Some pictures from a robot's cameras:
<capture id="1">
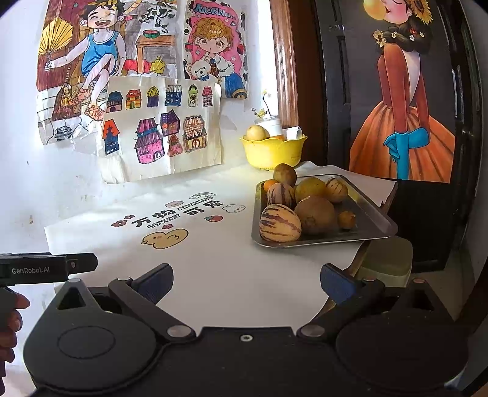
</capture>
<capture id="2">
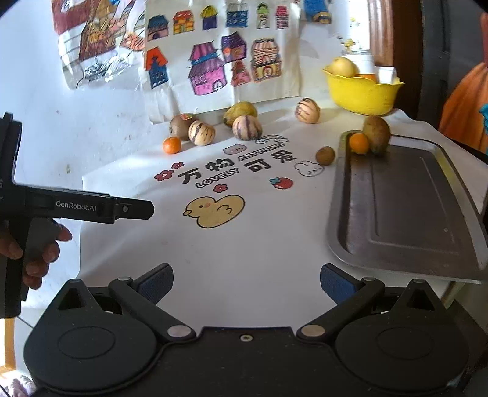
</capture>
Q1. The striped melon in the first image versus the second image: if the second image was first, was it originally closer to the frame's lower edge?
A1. no

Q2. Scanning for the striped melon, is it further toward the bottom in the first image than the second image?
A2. yes

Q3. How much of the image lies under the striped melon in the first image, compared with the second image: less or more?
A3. less

